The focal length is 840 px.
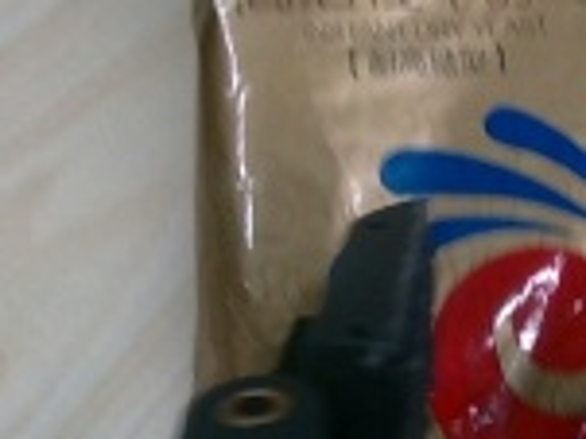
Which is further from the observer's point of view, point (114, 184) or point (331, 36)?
point (114, 184)

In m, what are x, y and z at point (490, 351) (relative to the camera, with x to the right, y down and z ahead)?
(0.028, 0.019, 0.118)

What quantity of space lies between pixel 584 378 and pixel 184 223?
0.268ft

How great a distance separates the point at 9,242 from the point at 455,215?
0.088 metres

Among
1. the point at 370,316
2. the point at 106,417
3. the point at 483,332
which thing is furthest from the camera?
the point at 106,417

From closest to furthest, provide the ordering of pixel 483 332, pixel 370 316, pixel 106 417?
pixel 370 316 → pixel 483 332 → pixel 106 417

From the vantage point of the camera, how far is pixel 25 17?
0.196 m

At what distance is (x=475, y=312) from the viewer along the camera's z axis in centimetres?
12.0

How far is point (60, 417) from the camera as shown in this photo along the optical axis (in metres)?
0.152

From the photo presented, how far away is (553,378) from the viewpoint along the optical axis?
11.6 cm

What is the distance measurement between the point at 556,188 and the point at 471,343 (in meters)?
0.027

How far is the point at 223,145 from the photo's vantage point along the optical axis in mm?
134

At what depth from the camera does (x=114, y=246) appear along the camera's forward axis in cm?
16.5

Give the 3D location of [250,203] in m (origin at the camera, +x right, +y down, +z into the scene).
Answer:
(-0.006, -0.002, 0.131)

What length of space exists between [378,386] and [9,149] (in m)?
0.128

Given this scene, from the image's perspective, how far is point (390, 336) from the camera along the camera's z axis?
73mm

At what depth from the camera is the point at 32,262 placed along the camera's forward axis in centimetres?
16.7

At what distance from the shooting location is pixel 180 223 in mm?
165

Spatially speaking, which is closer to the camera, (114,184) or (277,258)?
(277,258)

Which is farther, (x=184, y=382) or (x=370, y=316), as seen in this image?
(x=184, y=382)

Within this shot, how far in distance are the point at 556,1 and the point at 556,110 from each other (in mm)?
19

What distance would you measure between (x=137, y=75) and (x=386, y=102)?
0.071 meters

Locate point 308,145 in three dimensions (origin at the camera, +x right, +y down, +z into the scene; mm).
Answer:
(3, -11, 132)
